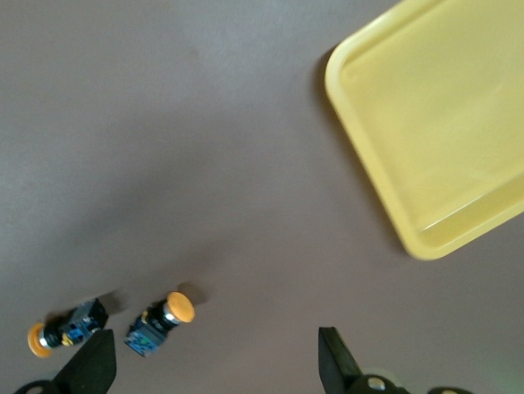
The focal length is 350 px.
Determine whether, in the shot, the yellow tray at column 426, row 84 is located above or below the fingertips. above
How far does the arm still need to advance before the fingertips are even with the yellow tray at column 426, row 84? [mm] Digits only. 211
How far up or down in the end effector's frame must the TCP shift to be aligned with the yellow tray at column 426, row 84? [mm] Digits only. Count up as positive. 165
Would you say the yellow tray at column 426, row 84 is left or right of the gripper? right
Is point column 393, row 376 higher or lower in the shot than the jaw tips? lower
